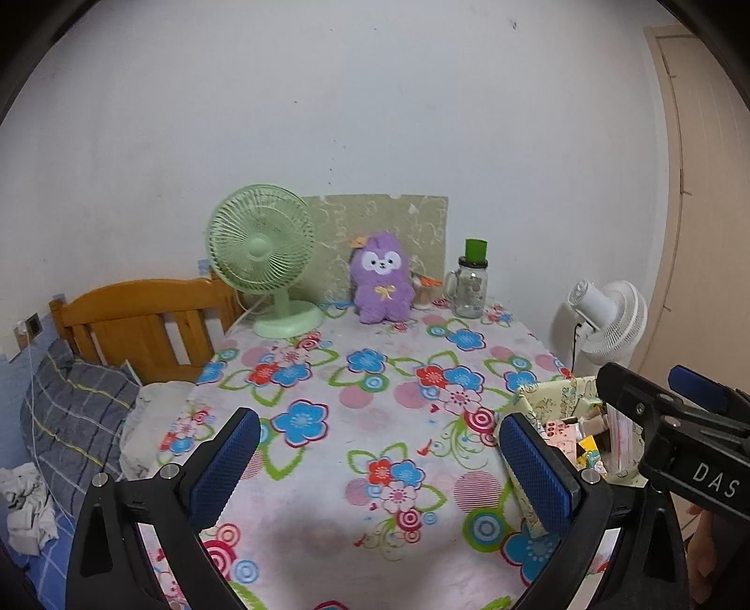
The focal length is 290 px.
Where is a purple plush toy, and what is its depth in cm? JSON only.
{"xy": [378, 268], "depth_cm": 65.1}
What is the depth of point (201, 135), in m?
0.520
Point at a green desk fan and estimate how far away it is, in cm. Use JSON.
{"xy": [261, 232], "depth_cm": 46.1}
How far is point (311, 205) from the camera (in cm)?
66.2
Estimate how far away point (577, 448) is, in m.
0.255
